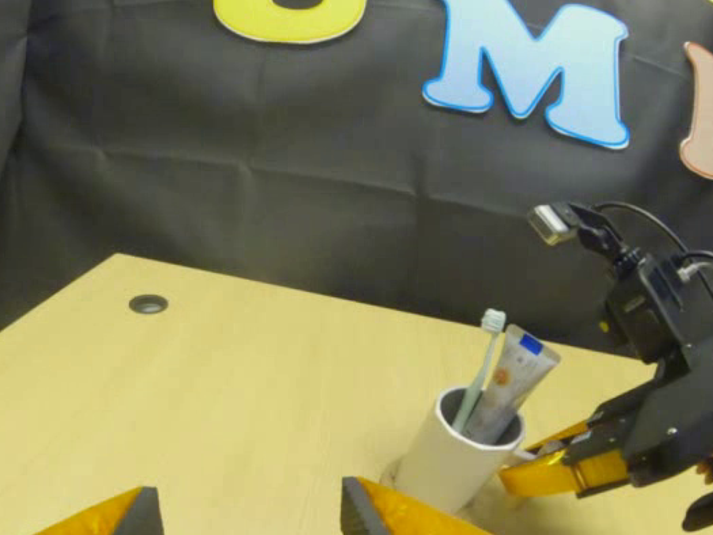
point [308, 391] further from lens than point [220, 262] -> no
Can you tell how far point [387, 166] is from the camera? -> 83.8 centimetres
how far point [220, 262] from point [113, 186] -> 33.7 centimetres
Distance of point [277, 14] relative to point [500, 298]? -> 80.8 centimetres
